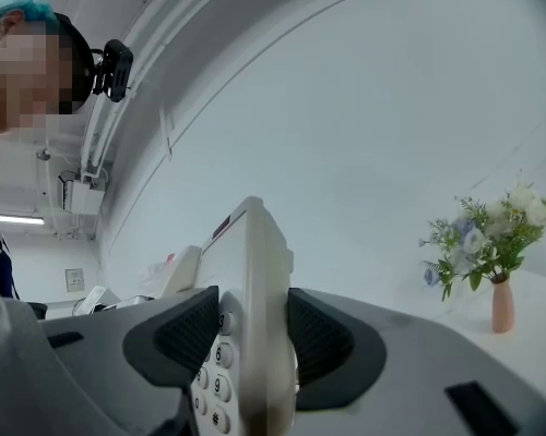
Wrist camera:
The spot at (150, 104) and the spot at (390, 221) differ in depth, and the closer of them is the spot at (390, 221).
The spot at (360, 191) appears at a camera distance of 0.487 m.
The camera sees the spot at (186, 65) at a depth of 1.049 m.
Checking the spot at (356, 269) against the spot at (305, 101), the one with less depth is the spot at (356, 269).
From the viewpoint of this photo, the spot at (228, 146) is 0.749 m away.
